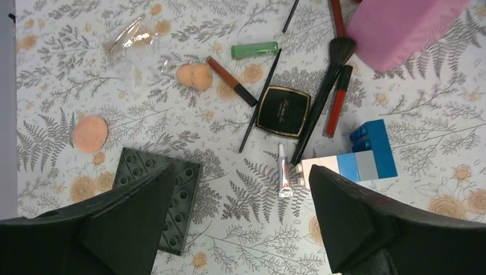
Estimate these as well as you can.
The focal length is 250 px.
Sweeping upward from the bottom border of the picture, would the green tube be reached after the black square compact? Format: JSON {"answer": "yes"}
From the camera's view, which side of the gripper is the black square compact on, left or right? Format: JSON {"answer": "right"}
